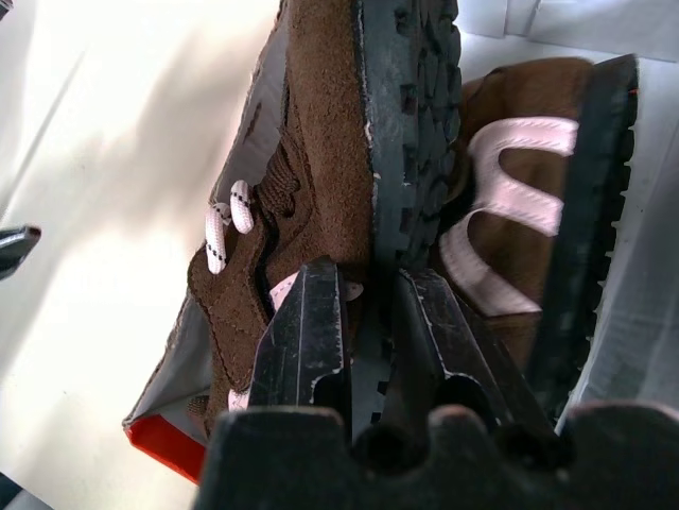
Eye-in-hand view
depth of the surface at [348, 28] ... 8.6 cm
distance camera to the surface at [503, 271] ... 12.9 cm
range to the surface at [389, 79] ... 8.7 cm
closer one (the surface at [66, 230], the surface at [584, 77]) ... the surface at [584, 77]
